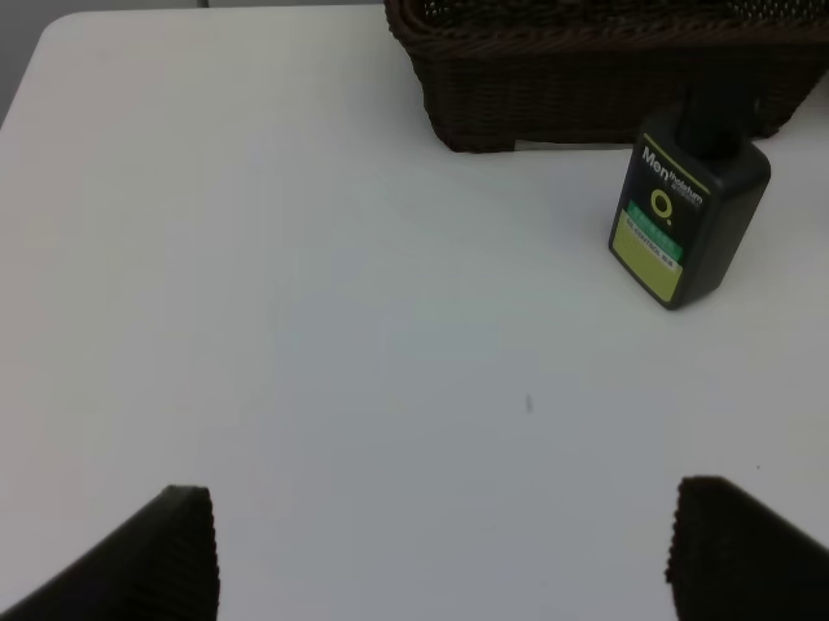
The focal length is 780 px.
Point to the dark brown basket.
<610, 79>

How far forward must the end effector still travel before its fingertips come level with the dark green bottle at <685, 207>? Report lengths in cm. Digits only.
26.9

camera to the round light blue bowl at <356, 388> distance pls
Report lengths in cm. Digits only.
Not found.

